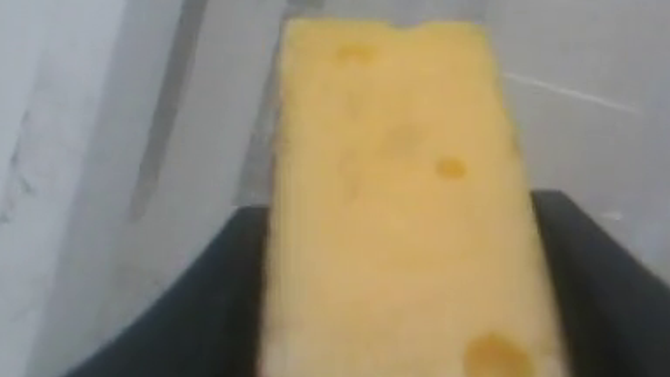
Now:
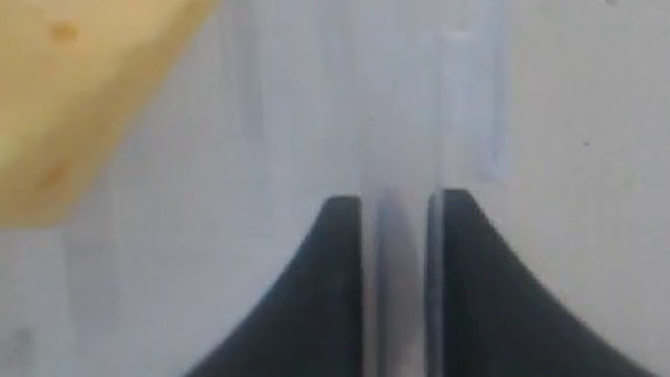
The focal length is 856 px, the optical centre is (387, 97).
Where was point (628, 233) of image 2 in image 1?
out of view
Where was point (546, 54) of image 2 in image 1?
hidden
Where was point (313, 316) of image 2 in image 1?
on the gripper
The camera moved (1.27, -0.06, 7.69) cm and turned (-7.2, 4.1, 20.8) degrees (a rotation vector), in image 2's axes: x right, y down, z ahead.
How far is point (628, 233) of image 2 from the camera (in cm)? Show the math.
In image 1: out of view, so can't triangulate
Depth ≈ 29.2 cm
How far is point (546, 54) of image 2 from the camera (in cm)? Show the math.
In image 1: hidden, so can't triangulate
Depth ≈ 29.7 cm
